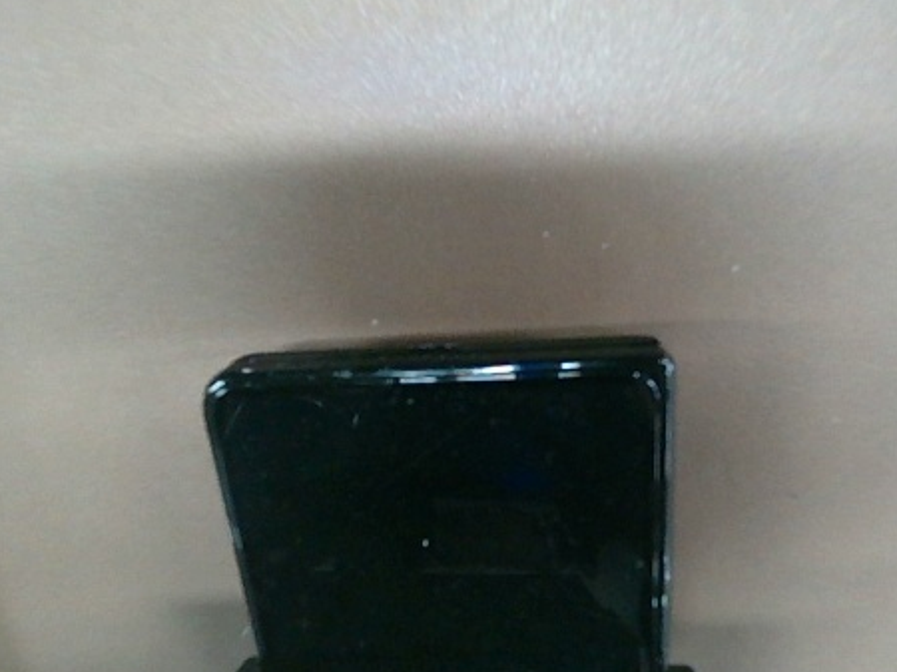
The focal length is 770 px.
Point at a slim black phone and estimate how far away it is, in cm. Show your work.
Position in the image: (449, 507)
Edges: (250, 612), (666, 612)
Size in pixels = 666 − 250 = 416 px
Physical size ≈ 7.1 cm
Distance from the camera = focal length × physical size / size in pixels = 770 × 7.1 / 416 = 13.1 cm
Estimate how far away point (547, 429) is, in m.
0.118
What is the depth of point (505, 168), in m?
0.126
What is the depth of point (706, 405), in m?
0.139
